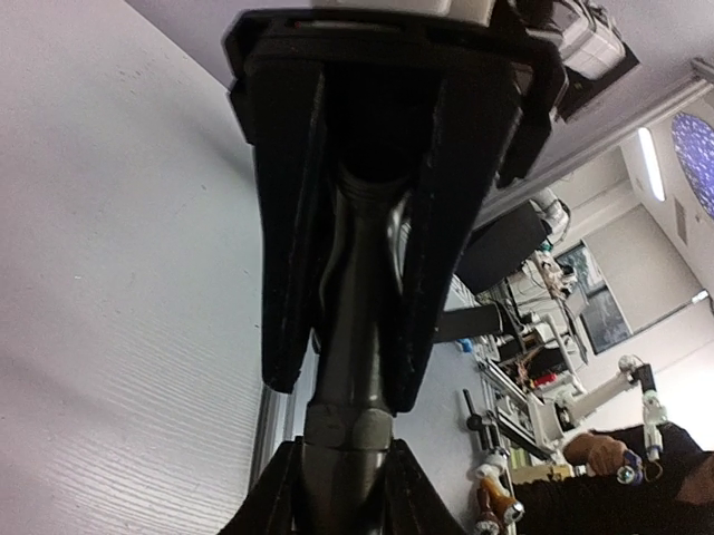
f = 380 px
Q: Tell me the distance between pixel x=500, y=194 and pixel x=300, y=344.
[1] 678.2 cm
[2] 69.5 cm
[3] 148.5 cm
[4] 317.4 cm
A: [2]
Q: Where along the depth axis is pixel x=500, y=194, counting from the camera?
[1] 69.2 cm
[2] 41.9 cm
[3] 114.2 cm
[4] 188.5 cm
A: [1]
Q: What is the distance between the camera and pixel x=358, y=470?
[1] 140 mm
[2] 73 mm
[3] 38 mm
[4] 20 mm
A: [2]
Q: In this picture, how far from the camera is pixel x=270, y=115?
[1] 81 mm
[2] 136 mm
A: [1]
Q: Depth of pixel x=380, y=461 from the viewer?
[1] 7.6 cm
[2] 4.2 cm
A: [1]
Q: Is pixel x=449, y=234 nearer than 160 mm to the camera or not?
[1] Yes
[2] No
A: [1]
